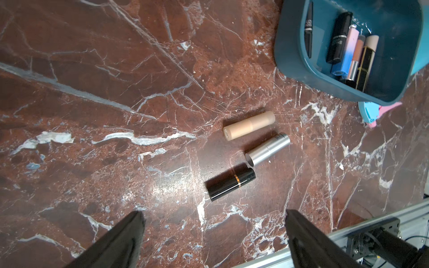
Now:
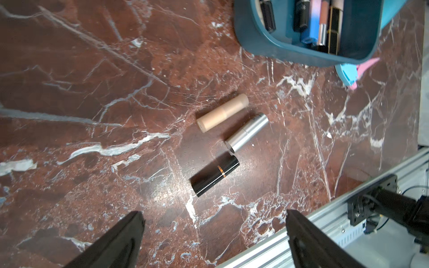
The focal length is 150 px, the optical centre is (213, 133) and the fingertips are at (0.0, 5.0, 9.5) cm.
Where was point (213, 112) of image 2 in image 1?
[240, 123]
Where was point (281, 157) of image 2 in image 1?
[293, 179]
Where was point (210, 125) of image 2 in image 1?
[236, 135]
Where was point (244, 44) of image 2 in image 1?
[280, 65]
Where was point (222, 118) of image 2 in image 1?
[248, 131]
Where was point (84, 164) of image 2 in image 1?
[114, 147]
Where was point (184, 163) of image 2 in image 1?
[204, 166]
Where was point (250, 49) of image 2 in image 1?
[284, 70]
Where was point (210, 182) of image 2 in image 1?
[225, 189]
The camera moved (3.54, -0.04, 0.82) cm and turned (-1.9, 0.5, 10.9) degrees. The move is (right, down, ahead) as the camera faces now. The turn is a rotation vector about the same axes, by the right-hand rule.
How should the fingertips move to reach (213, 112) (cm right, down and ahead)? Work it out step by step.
In image 1: (240, 123)
Lens distortion: small
Without the rotation = (240, 123) rotated by (1.9, -0.5, -10.9) degrees = (236, 113)
Parallax in x = 236 - 213 = 23 px
Pixels from centre = 236 - 213 = 23 px
Depth = (focal length · move right - pixels from centre · move ahead) / parallax = (150 · 3.54 - 23 · 0.82) / 23 = (531 - 18.86) / 23 = 512.14 / 23 = 22.3 cm
Right of the camera ≈ -0.1 cm
Down from the camera ≈ -2.9 cm
From the fingertips = (right, down, depth) - fingertips = (-0.1, -2.9, 22.3) - (0.0, 5.0, 9.5) = (-0.1, -7.9, 12.8) cm
Between the fingers? no
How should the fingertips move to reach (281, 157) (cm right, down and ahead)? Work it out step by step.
In image 1: (293, 179)
Lens distortion: small
Without the rotation = (293, 179) rotated by (1.9, -0.5, -10.9) degrees = (297, 158)
Parallax in x = 297 - 281 = 16 px
Pixels from centre = 297 - 213 = 84 px
Depth = (focal length · move right - pixels from centre · move ahead) / parallax = (150 · 3.54 - 84 · 0.82) / 16 = (531 - 68.88) / 16 = 462.12 / 16 = 28.9 cm
Right of the camera ≈ 13.2 cm
Down from the camera ≈ 4.4 cm
From the fingertips = (right, down, depth) - fingertips = (13.2, 4.4, 28.9) - (0.0, 5.0, 9.5) = (13.2, -0.6, 19.4) cm
Between the fingers? no
